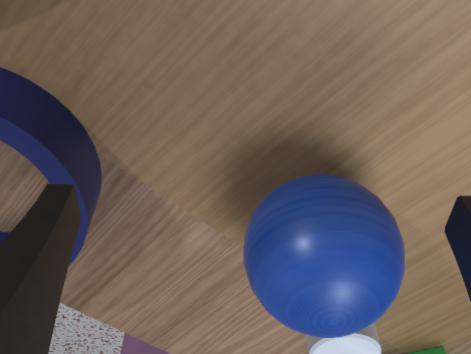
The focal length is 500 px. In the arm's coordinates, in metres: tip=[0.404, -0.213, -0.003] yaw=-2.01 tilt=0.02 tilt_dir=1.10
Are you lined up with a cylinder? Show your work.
Cylinder: at (345, 351)
Where the gripper would land: (258, 98)
Gap right in the image ≈ 0.049 m
Gap up in the image ≈ -0.117 m
Image right, in the arm's axes = (cos(yaw), sin(yaw)) = (cos(-2.01), sin(-2.01)) = (-0.425, -0.905)
Image up, in the arm's axes = (-sin(yaw), cos(yaw)) = (0.905, -0.425)
Move = gap right · image right + gap up · image up = 0.049 · (-0.425, -0.905) + (-0.117) · (0.905, -0.425) = (-0.127, 0.005) m
New position = tip + move = (0.404, -0.213) + (-0.127, 0.005) = (0.277, -0.208) m
Distance to move = √((-0.127)² + 0.005²) = 0.127 m
Lined up (within 0.02 m)? 0.127 ≥ 0.02, so no
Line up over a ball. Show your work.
Ball: at (323, 255)
Where the gripper would land: (258, 98)
Gap right in the image ≈ 0.021 m
Gap up in the image ≈ -0.026 m
Image right, in the arm's axes = (cos(yaw), sin(yaw)) = (cos(-2.01), sin(-2.01)) = (-0.425, -0.905)
Image up, in the arm's axes = (-sin(yaw), cos(yaw)) = (0.905, -0.425)
Move = gap right · image right + gap up · image up = 0.021 · (-0.425, -0.905) + (-0.026) · (0.905, -0.425) = (-0.032, -0.008) m
New position = tip + move = (0.404, -0.213) + (-0.032, -0.008) = (0.372, -0.221) m
Distance to move = √((-0.032)² + (-0.008)²) = 0.033 m
Lined up before moving (within 0.02 m)? 0.033 ≥ 0.02, so no
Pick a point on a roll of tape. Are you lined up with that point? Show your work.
Roll of tape: at (3, 118)
Where the gripper would land: (258, 98)
Gap right in the image ≈ -0.080 m
Gap up in the image ≈ 0.003 m
Image right, in the arm's axes = (cos(yaw), sin(yaw)) = (cos(-2.01), sin(-2.01)) = (-0.425, -0.905)
Image up, in the arm's axes = (-sin(yaw), cos(yaw)) = (0.905, -0.425)
Move = gap right · image right + gap up · image up = -0.080 · (-0.425, -0.905) + 0.003 · (0.905, -0.425) = (0.037, 0.071) m
New position = tip + move = (0.404, -0.213) + (0.037, 0.071) = (0.441, -0.142) m
Distance to move = √(0.037² + 0.071²) = 0.080 m
Lined up (within 0.02 m)? 0.080 ≥ 0.02, so no
